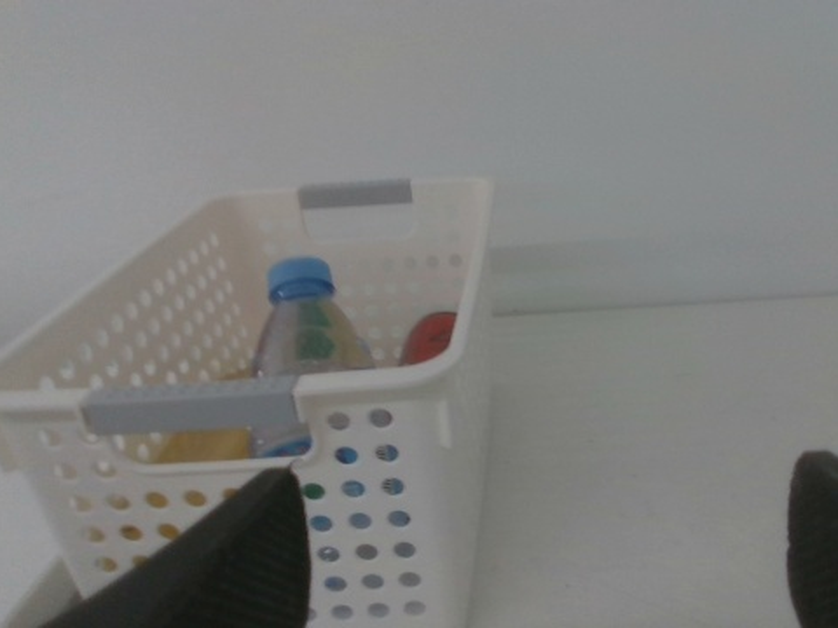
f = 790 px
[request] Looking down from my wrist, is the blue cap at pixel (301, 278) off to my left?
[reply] yes
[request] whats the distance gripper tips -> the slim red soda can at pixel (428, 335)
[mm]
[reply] 365 mm
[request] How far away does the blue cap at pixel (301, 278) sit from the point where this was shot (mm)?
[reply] 400 mm
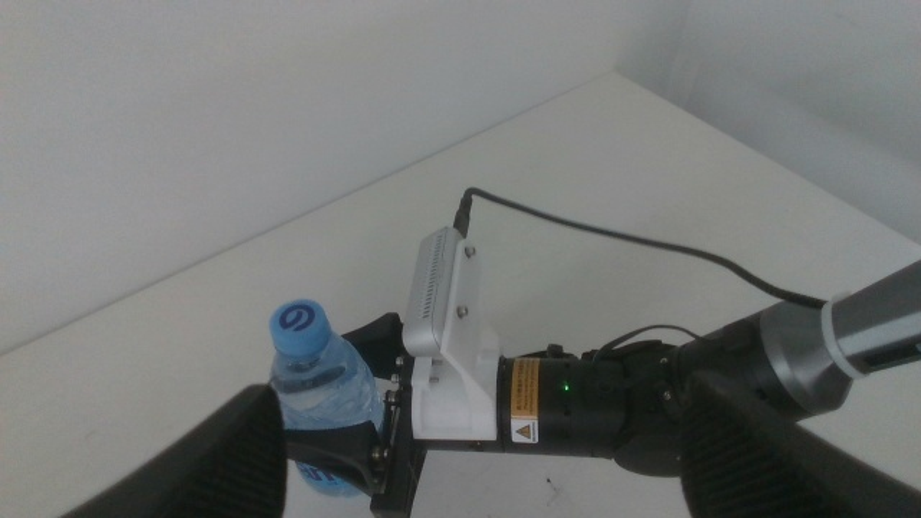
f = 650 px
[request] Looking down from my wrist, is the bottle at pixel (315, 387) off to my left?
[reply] yes
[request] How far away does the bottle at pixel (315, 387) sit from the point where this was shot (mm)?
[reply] 349 mm
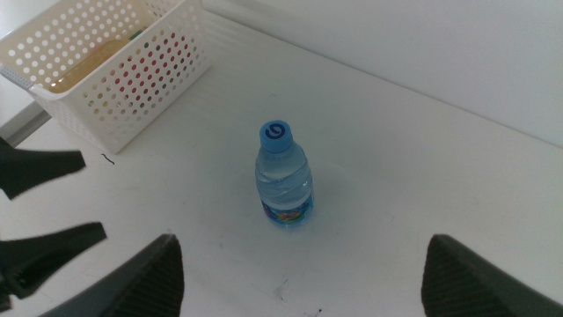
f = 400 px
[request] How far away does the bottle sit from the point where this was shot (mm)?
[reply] 409 mm
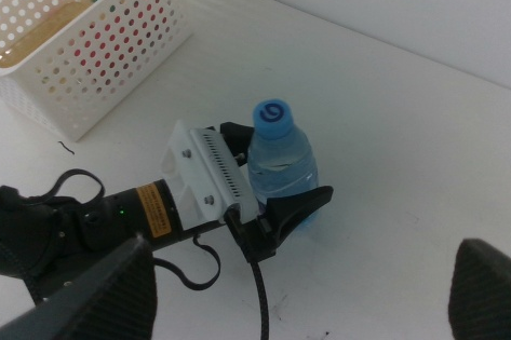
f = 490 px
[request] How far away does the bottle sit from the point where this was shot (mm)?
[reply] 400 mm
